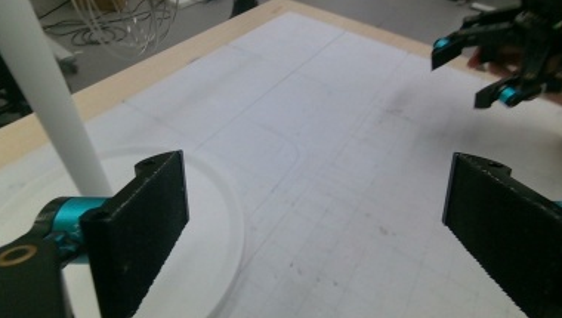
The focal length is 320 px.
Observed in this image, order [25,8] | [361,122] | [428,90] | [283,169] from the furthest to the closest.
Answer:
[428,90], [361,122], [283,169], [25,8]

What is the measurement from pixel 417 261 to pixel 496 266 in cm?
22.7

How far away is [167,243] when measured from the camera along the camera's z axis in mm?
87

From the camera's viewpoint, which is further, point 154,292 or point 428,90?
point 428,90

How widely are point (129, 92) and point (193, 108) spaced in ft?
0.29

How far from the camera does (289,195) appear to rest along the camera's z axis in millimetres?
321

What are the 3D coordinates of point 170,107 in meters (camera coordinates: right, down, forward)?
(-0.137, -0.065, 0.400)

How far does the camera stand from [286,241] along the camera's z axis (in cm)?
28.5

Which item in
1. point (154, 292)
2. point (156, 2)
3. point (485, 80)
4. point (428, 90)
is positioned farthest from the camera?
point (156, 2)

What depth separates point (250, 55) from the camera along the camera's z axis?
50.9 cm

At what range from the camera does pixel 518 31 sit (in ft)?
1.08

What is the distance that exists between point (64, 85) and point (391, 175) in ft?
1.01

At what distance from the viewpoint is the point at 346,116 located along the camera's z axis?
42.3 centimetres

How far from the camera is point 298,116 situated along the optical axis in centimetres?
41.3

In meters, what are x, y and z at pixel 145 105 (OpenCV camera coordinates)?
(-0.167, -0.066, 0.396)

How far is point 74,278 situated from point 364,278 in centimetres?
22.3

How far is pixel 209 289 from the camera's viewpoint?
0.24 metres

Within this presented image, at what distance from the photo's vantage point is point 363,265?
0.909 feet

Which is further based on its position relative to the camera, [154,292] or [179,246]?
[179,246]

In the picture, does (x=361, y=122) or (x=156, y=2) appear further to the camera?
(x=156, y=2)

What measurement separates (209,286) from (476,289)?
22.3 centimetres

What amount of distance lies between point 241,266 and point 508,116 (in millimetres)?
438

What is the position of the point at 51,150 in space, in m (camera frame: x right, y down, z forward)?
(-0.238, -0.009, 0.332)
